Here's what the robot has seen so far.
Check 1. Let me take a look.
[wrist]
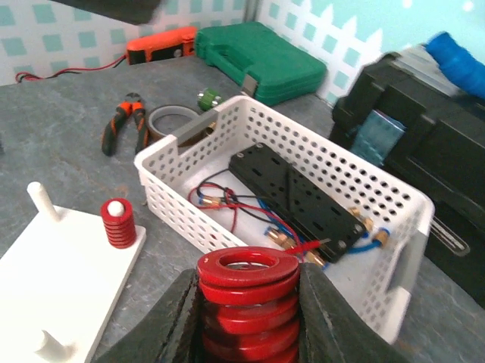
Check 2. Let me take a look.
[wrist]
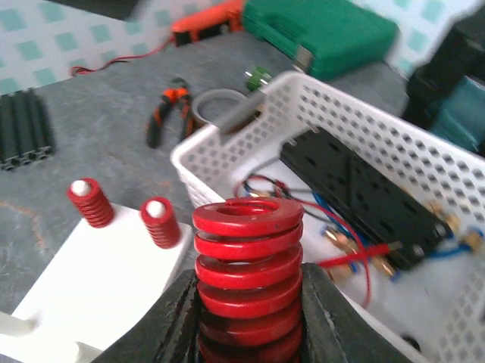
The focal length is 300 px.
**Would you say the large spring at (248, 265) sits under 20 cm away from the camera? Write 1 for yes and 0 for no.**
1

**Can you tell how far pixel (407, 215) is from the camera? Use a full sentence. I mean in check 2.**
The distance from the camera to pixel (407, 215) is 31.2 cm.

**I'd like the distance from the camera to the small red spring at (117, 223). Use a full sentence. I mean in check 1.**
The depth at the small red spring at (117, 223) is 28.9 cm.

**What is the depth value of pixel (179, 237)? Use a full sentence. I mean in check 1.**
The camera sees pixel (179, 237) at a depth of 36.4 cm.

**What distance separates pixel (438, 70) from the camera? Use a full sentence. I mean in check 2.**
As far as I can tell, pixel (438, 70) is 30.2 cm from the camera.

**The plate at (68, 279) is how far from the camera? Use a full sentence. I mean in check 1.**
The camera is separated from the plate at (68, 279) by 29.5 cm.

